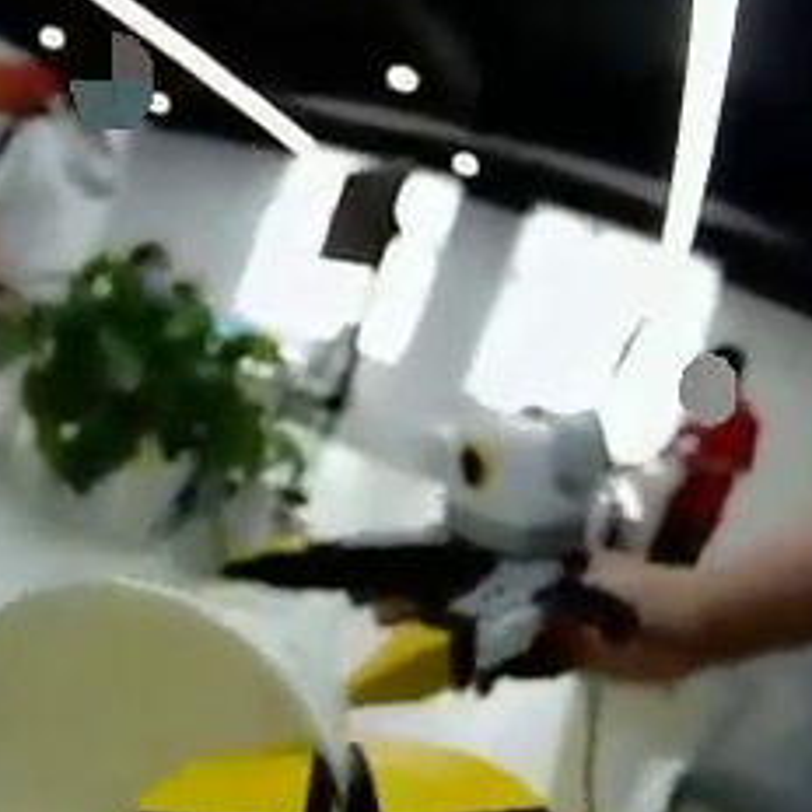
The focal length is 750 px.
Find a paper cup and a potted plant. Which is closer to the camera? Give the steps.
Paper cup: at (92, 687), depth ≈ 10.7 cm
Potted plant: at (155, 404), depth ≈ 78.3 cm
Comparison: 10.7 < 78.3
Closer: paper cup
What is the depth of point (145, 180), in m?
6.376
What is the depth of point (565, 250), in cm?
540.4
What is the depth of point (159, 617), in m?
0.109
